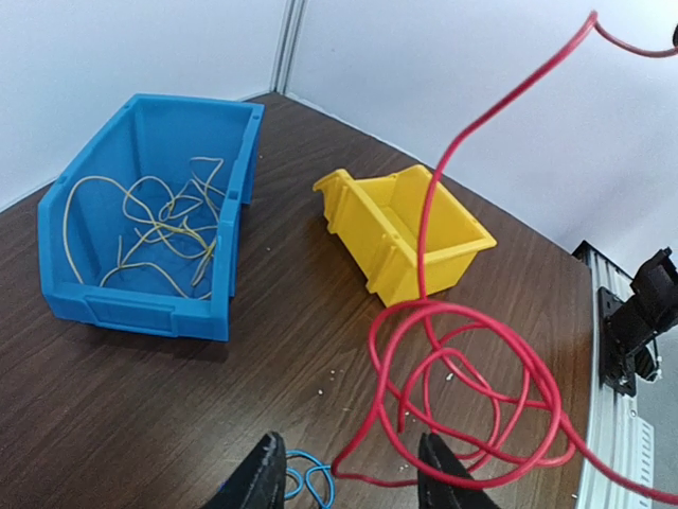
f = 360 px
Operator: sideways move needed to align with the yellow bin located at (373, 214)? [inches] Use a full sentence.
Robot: The left/right gap between the gripper fingers and the yellow bin located at (373, 214) measures 0.8 in to the right.
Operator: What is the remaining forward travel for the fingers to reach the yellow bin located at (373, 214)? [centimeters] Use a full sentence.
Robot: Ignoring sideways offset, the yellow bin located at (373, 214) is ahead of the fingertips along the gripper's pointing direction by 25.3 cm.
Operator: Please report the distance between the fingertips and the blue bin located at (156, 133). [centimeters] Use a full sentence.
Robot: The blue bin located at (156, 133) sits 39.0 cm from the gripper's fingertips.
